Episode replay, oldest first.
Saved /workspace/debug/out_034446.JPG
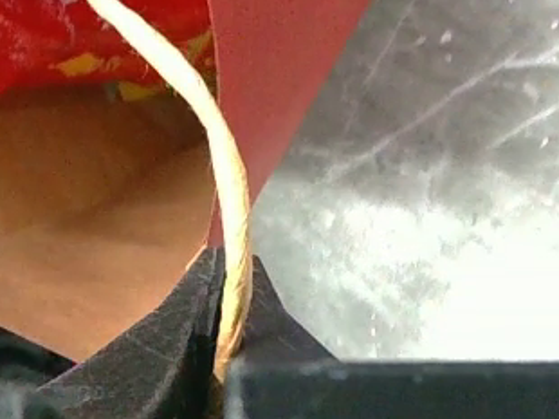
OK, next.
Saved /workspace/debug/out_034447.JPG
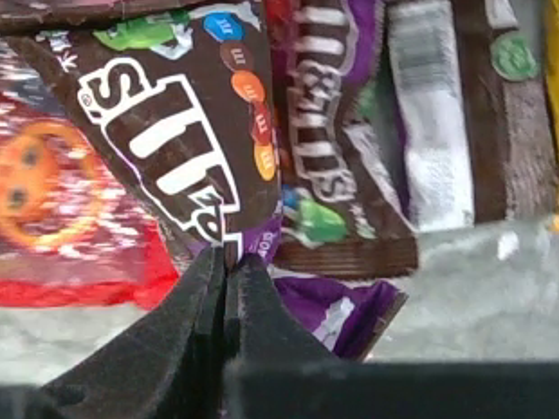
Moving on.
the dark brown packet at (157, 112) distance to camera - 13.8 centimeters
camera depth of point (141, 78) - 13.8 centimeters
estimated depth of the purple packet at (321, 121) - 22.9 centimeters
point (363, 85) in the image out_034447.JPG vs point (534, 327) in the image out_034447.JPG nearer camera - point (363, 85) in the image out_034447.JPG
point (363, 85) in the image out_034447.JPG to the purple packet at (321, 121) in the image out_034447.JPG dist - 2.1 centimeters
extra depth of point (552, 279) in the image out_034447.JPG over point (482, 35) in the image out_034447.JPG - 3.6 centimeters
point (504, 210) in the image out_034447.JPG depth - 25.6 centimeters
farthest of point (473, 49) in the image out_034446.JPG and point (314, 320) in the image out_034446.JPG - point (314, 320) in the image out_034446.JPG
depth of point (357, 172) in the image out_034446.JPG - 36.0 centimeters
